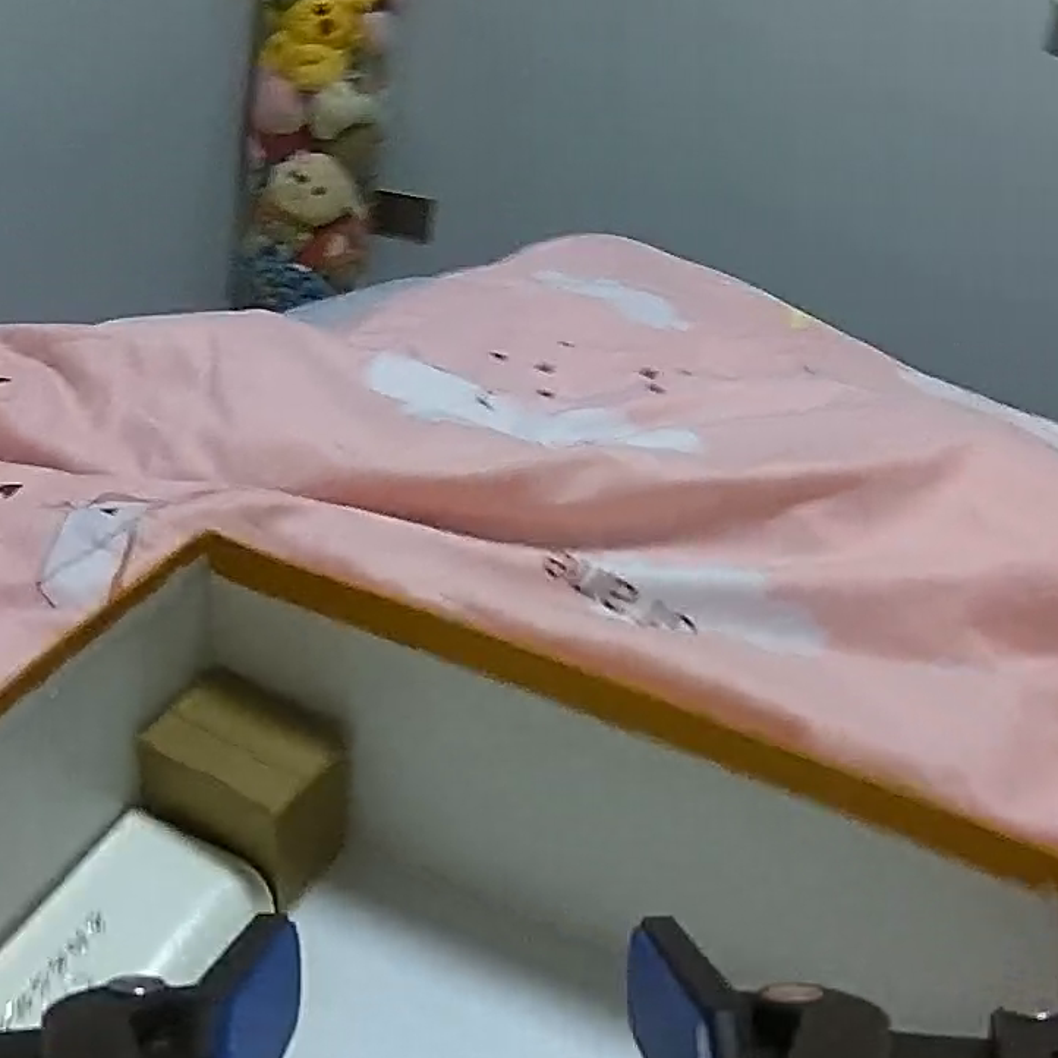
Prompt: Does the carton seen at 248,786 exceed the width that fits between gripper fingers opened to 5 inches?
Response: nope

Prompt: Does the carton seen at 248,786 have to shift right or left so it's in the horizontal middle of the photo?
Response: right

